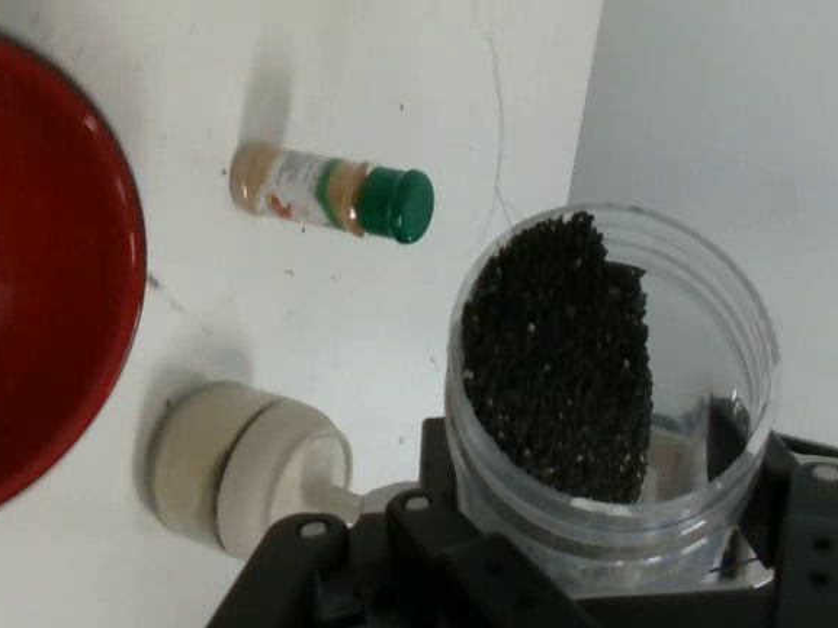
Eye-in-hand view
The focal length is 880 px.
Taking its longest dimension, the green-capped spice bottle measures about 4.2 in.
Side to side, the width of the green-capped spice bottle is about 1.3 in.
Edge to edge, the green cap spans 1.5 in.
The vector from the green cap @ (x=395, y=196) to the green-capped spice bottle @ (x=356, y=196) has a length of 0.9 in.
